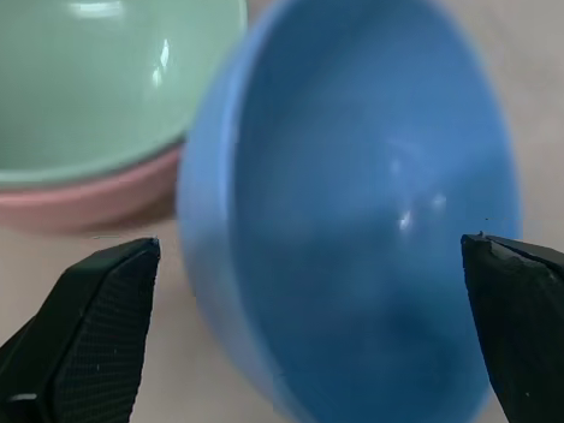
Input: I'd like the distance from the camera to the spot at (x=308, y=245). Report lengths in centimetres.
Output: approximately 16.8 centimetres
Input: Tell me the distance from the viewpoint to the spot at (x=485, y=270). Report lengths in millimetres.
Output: approximately 93 millimetres
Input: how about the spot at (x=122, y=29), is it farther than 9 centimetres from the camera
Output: yes
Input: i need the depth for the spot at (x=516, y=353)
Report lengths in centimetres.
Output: approximately 8.1 centimetres
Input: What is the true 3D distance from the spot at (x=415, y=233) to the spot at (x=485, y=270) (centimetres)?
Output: approximately 9.0 centimetres
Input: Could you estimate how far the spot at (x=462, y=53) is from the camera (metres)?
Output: approximately 0.171 metres
